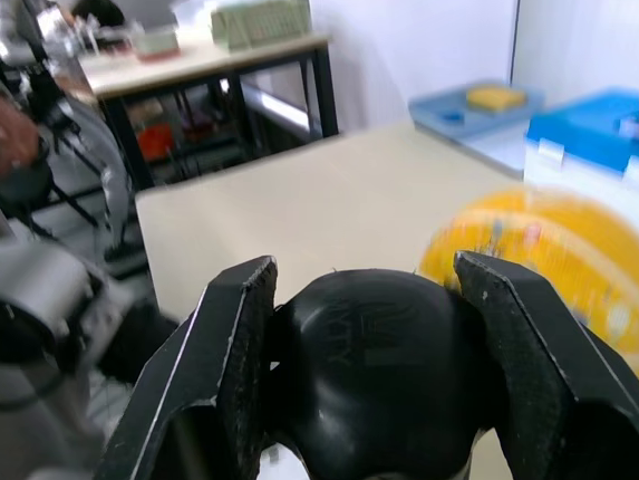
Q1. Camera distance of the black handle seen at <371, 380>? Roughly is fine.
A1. approximately 3 inches

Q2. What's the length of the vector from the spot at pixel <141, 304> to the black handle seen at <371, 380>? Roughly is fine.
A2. approximately 11 inches

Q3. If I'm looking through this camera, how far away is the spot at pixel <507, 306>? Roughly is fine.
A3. approximately 3 inches

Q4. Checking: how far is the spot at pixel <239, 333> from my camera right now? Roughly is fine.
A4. approximately 3 inches

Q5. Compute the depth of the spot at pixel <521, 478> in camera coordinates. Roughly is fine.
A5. approximately 3 inches

